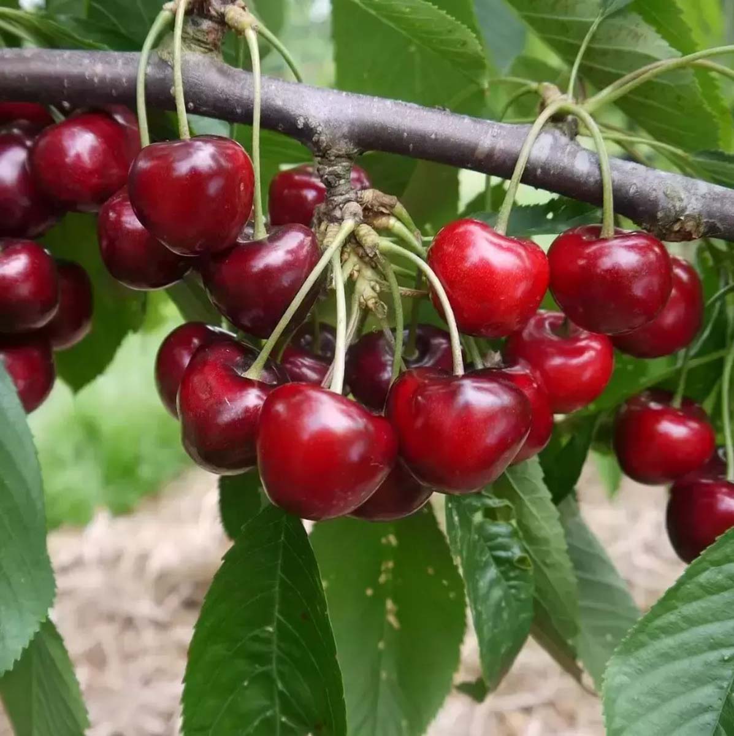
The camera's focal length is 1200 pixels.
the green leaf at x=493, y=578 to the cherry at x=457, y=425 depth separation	6.4 cm
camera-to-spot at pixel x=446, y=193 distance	32.8 cm
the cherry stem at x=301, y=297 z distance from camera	21.3 cm
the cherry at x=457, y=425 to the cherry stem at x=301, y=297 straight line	3.6 cm
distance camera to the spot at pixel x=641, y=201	25.4 cm
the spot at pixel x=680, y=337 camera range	28.1 cm
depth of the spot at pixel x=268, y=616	24.9 cm
